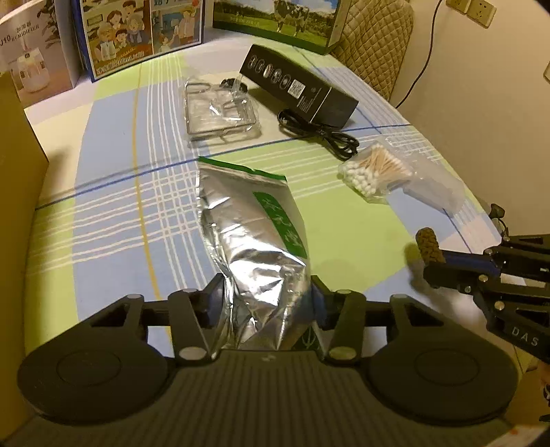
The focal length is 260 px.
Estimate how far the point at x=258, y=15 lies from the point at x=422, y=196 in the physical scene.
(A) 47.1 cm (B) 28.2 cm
(A)
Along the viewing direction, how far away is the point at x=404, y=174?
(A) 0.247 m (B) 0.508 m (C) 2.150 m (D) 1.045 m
(A)
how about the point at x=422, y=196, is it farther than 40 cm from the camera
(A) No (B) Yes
(A)
